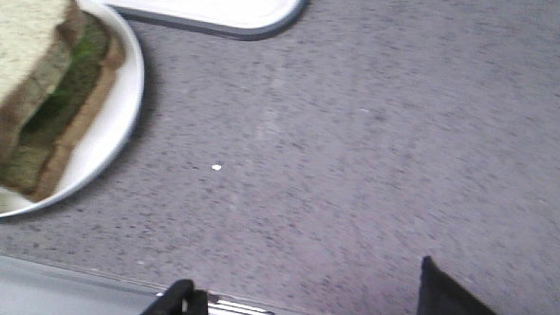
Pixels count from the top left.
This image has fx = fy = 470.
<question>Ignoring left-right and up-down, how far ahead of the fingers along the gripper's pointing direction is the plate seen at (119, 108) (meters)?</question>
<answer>Approx. 0.234 m</answer>
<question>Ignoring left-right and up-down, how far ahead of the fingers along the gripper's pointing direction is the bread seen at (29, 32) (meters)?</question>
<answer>Approx. 0.199 m</answer>
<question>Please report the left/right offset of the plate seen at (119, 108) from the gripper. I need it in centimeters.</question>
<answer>Left by 13.5 cm</answer>
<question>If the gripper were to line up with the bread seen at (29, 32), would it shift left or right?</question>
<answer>Left</answer>
